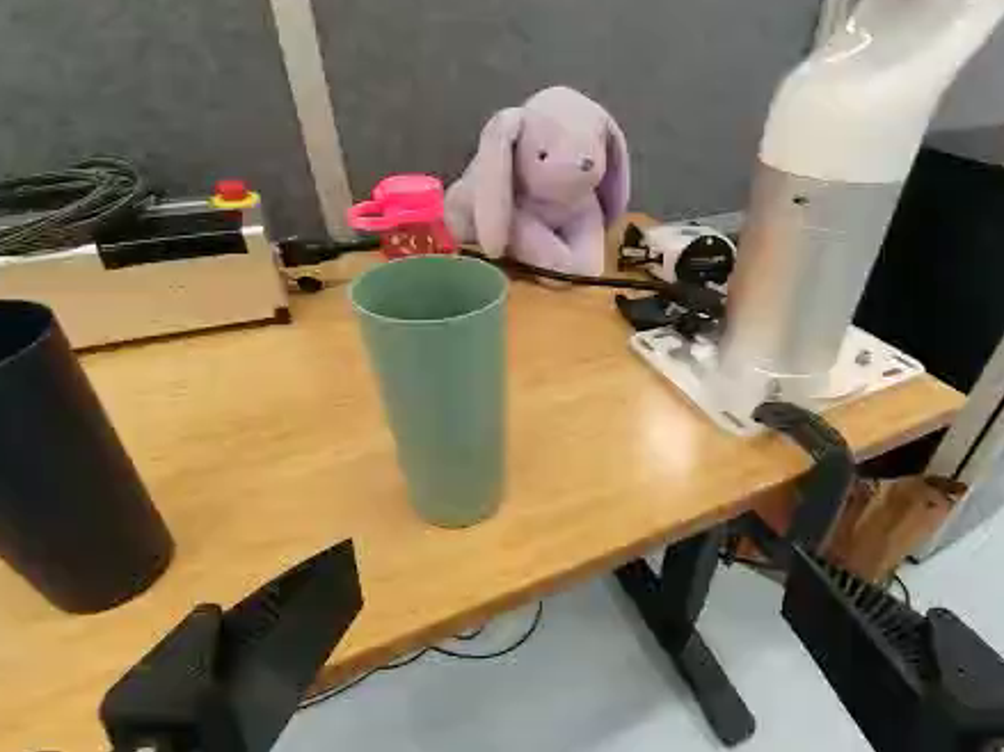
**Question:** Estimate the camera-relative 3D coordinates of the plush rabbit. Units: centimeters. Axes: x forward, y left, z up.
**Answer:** [60.4, 3.2, 27.6]

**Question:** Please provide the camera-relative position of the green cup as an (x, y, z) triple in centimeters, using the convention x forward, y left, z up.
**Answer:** [27.0, 6.9, 5.1]

